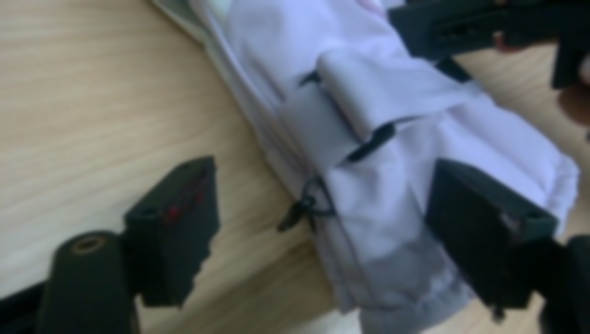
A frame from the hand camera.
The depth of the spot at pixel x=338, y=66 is 4 inches.
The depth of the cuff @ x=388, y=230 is 4 inches.
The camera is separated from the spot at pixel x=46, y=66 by 5 inches.
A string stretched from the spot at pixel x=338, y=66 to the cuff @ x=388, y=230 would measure 2 inches.
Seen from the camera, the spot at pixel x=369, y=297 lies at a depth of 4 inches.
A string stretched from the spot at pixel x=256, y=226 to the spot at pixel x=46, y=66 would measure 5 inches.
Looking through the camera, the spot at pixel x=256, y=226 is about 5 inches away.
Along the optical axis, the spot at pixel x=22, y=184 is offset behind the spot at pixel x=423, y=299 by 1 inch.
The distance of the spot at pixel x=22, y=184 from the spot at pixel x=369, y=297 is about 5 inches.
